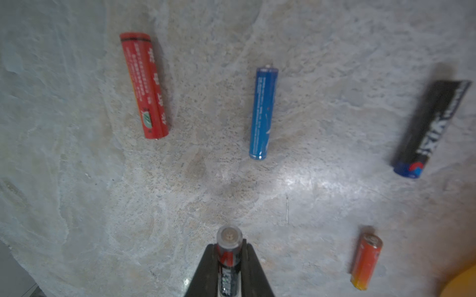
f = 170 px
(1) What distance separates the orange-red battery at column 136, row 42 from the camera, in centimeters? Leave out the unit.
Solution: 7.7
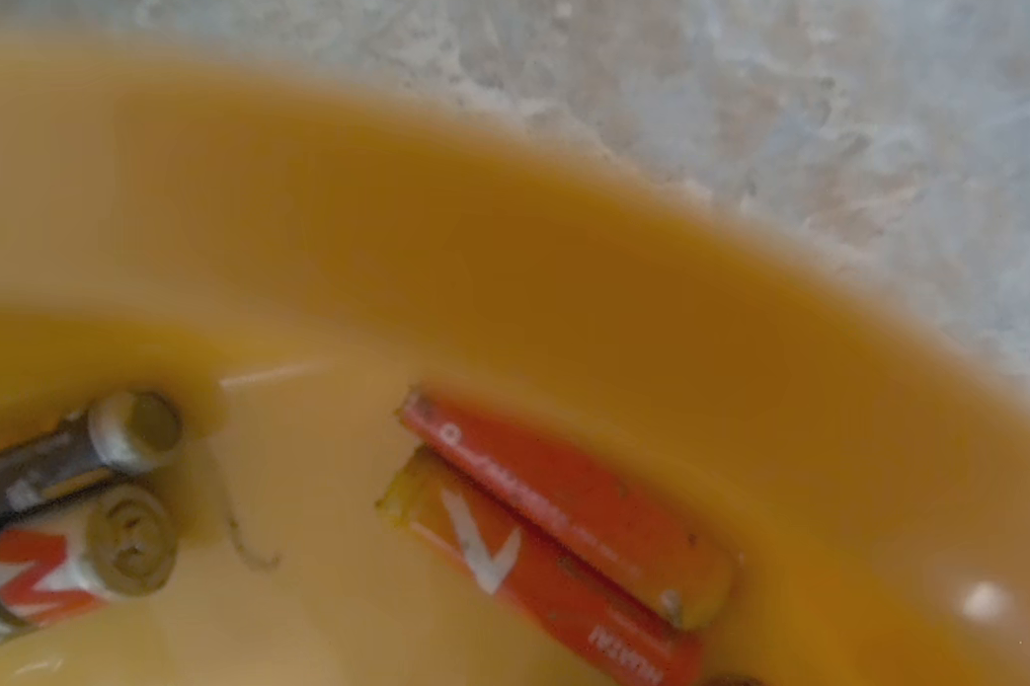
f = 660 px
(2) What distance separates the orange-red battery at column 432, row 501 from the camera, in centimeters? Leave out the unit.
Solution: 8.1
